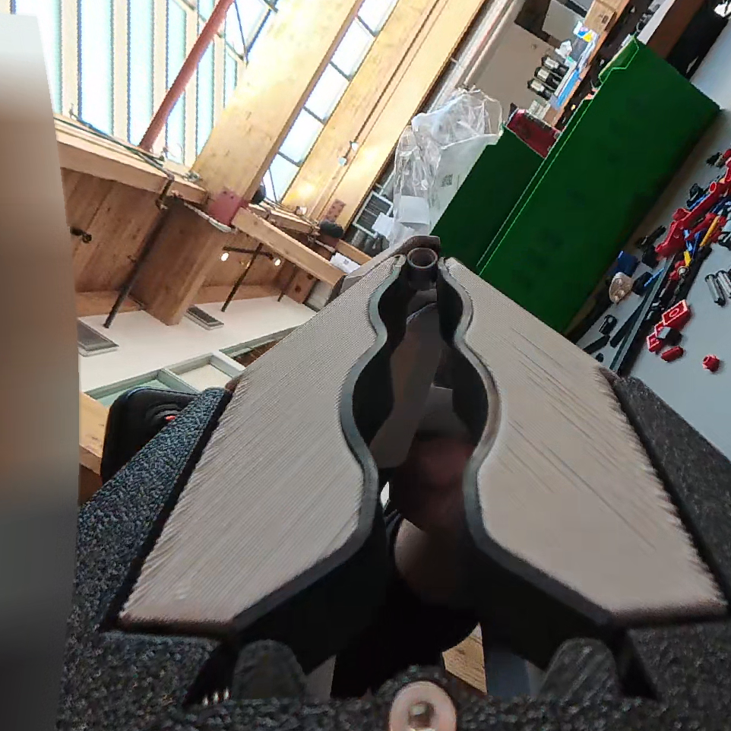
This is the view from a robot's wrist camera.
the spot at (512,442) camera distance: 8.4 cm
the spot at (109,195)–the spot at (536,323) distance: 545.3 cm
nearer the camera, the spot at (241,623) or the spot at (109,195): The spot at (241,623)
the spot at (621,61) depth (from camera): 59.9 cm
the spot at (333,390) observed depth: 9.5 cm
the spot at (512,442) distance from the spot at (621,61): 66.3 cm
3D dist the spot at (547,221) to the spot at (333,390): 51.6 cm
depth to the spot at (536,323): 10.8 cm
